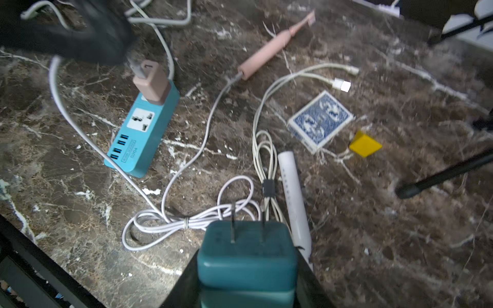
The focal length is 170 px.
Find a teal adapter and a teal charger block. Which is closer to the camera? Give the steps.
Teal adapter: at (247, 268), depth ≈ 6.5 cm
Teal charger block: at (137, 140), depth ≈ 26.0 cm
Compare the depths: 6.5 < 26.0
Closer: teal adapter
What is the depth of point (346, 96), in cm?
32.3
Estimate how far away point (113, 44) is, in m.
0.067
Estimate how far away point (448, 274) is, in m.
0.235
